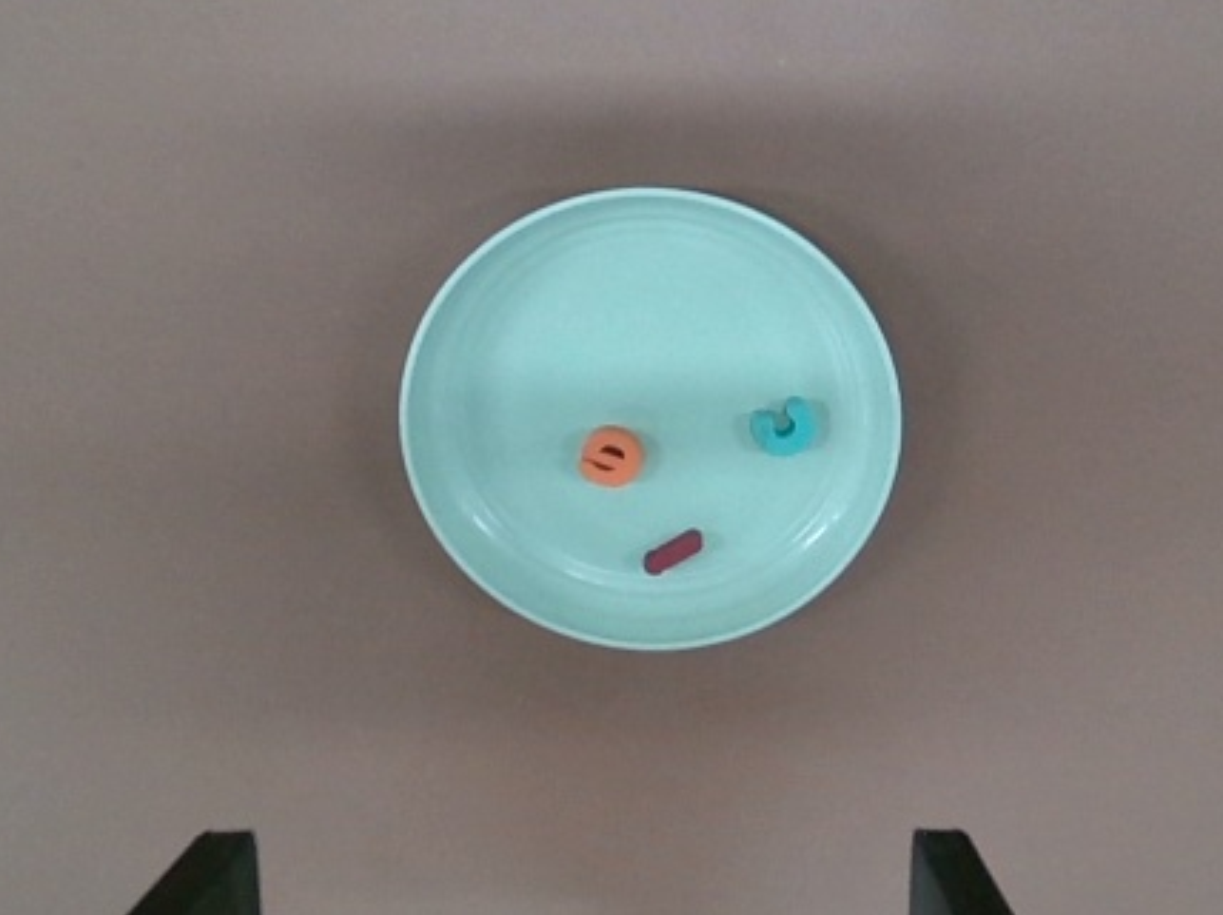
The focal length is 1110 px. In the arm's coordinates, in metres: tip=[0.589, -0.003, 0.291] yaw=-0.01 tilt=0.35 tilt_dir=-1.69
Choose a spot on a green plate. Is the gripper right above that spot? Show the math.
Green plate: at (523, 366)
Spot straight below the gripper: (658, 275)
Error right in the picture ≈ -0.056 m
Error up in the picture ≈ -0.038 m
Picture right, in the arm's axes = (cos(yaw), sin(yaw)) = (cos(-0.01), sin(-0.01)) = (1.000, -0.010)
Picture up, in the arm's axes = (-sin(yaw), cos(yaw)) = (0.010, 1.000)
Move = error right · picture right + error up · picture up = -0.056 · (1.000, -0.010) + (-0.038) · (0.010, 1.000) = (-0.056, -0.037) m
Goal = tip + move = (0.589, -0.003) + (-0.056, -0.037) = (0.533, -0.040) m
Length of the move = √((-0.056)² + (-0.037)²) = 0.067 m
Lined up (within 0.02 m)? 0.067 ≥ 0.02, so no
